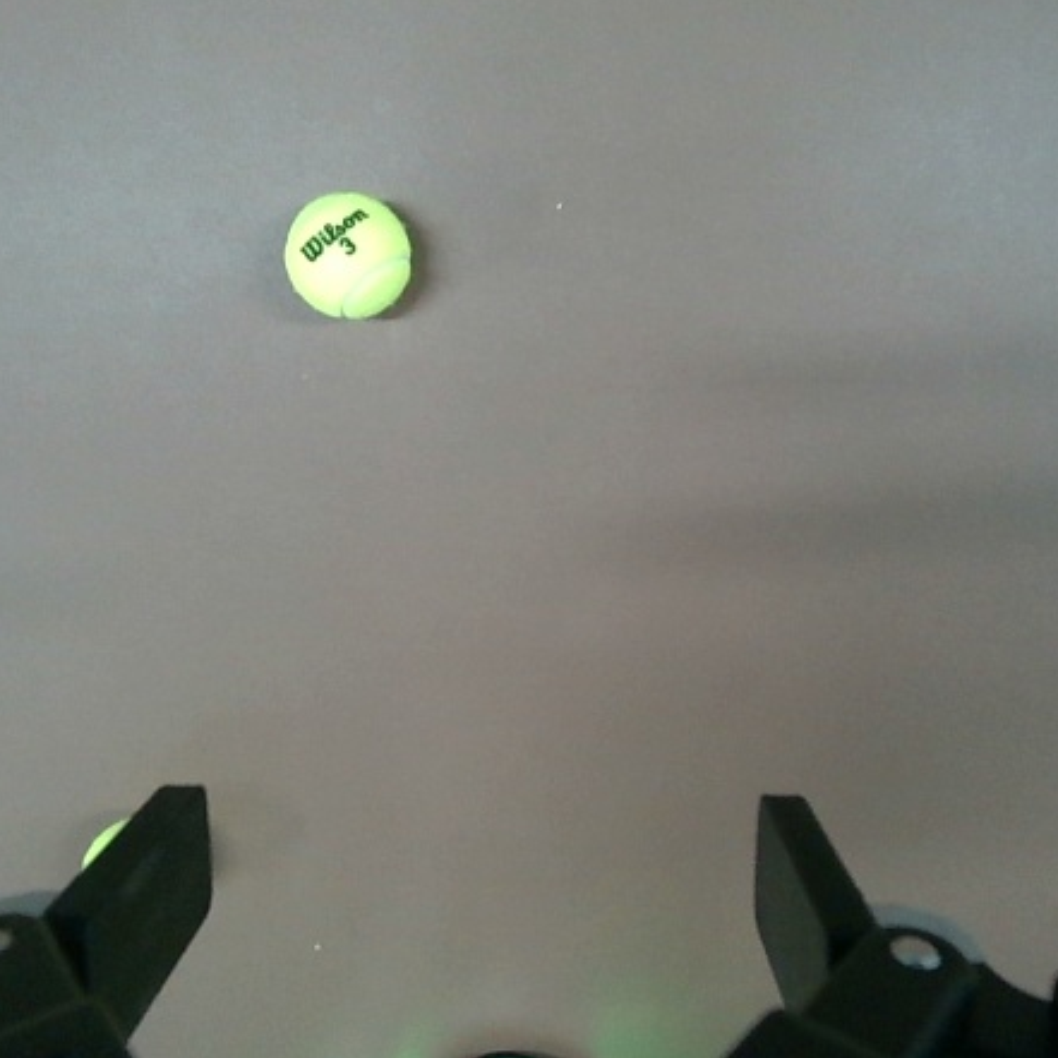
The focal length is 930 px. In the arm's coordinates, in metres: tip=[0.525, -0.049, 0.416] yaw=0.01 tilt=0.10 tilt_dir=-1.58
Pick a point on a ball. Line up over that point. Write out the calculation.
Ball: pixel (351, 257)
Where the gripper would land: (527, 469)
Error right in the picture ≈ -0.090 m
Error up in the picture ≈ 0.126 m
Picture right, in the arm's axes = (cos(yaw), sin(yaw)) = (cos(0.01), sin(0.01)) = (1.000, 0.010)
Picture up, in the arm's axes = (-sin(yaw), cos(yaw)) = (-0.010, 1.000)
Move = error right · picture right + error up · picture up = -0.090 · (1.000, 0.010) + 0.126 · (-0.010, 1.000) = (-0.091, 0.125) m
Goal = tip + move = (0.525, -0.049) + (-0.091, 0.125) = (0.434, 0.076) m
Length of the move = √((-0.091)² + 0.125²) = 0.155 m
Already lined up (within 0.02 m)? 0.155 ≥ 0.02, so no
